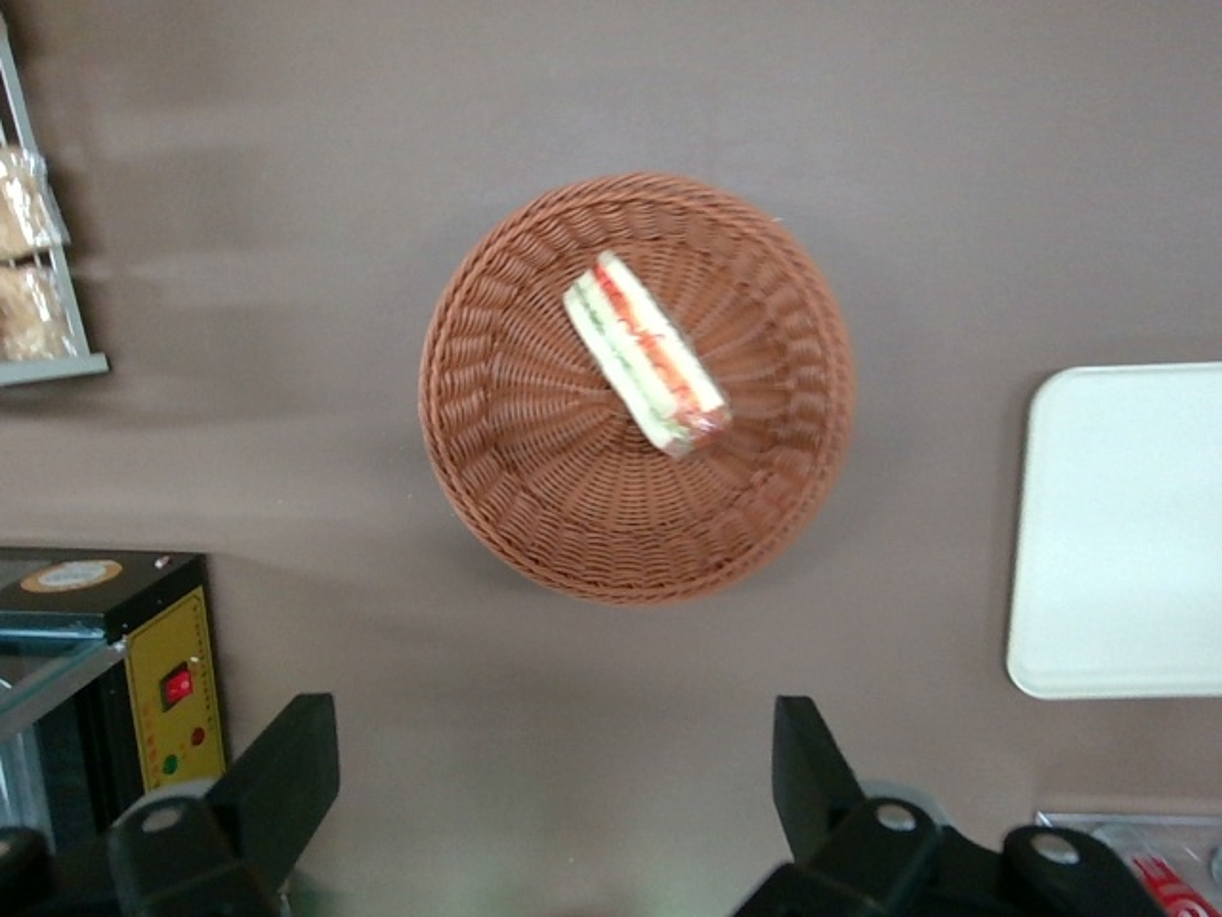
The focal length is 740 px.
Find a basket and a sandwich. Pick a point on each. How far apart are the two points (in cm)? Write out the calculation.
Basket: at (516, 438), depth ≈ 55.3 cm
Sandwich: at (646, 354), depth ≈ 44.8 cm
Offset across the image ≈ 10.4 cm
Depth offset = 55.3 - 44.8 = 10.5 cm
Distance = √(offset across the image² + depth offset²) = √(10.4² + 10.5²) = 14.8 cm
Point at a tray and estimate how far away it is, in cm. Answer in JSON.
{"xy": [1127, 537], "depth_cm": 56.6}
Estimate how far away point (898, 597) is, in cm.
58.6
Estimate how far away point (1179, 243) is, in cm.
51.6
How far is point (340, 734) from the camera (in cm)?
63.2
